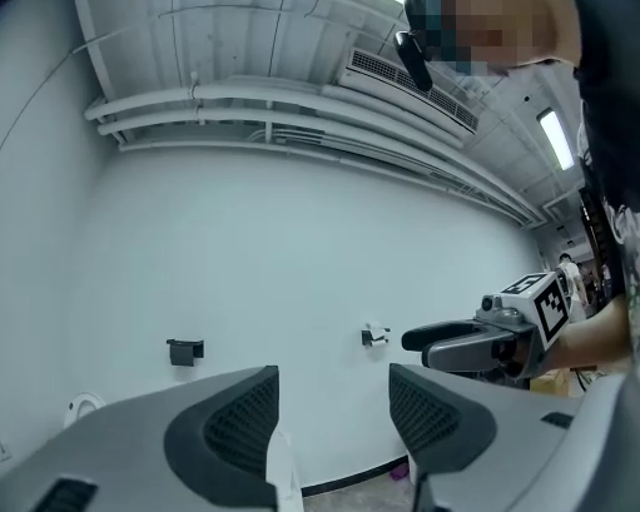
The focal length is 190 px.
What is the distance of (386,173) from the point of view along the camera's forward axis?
1.692 meters

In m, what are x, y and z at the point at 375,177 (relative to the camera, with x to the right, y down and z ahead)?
(0.528, -0.780, 1.745)

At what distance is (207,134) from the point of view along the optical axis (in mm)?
1456

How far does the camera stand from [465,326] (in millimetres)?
192

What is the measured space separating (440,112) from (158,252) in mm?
2348

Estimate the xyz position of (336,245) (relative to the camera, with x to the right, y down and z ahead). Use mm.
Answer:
(116, -73, 1352)

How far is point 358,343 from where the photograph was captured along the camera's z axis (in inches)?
44.52

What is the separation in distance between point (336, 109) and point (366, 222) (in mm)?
877

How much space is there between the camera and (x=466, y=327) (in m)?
0.190

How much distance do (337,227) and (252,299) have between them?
0.791m

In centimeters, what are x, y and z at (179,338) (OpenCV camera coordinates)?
(-81.0, 45.4, 89.2)

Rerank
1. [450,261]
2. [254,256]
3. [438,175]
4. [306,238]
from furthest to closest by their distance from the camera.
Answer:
[438,175] > [450,261] > [306,238] > [254,256]

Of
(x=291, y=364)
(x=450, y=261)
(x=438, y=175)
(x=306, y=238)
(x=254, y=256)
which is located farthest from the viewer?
(x=438, y=175)

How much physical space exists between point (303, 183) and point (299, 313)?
101.3 cm

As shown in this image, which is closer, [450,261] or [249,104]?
[249,104]

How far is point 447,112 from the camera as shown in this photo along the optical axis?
3.915ft

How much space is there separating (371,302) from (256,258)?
82.8cm

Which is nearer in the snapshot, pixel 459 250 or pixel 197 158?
pixel 197 158

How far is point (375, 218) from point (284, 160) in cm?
91.0

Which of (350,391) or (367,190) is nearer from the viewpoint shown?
(350,391)

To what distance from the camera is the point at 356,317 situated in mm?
1193

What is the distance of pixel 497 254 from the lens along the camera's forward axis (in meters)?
1.968

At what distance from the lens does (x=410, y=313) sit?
1302 mm
